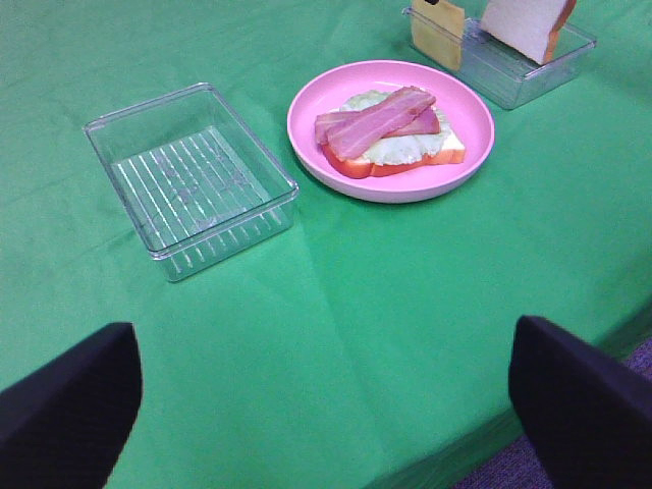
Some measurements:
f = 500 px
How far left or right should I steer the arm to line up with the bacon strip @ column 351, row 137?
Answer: For the bacon strip @ column 351, row 137: 1.3 inches to the right.
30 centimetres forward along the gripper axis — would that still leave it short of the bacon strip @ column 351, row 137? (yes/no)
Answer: yes
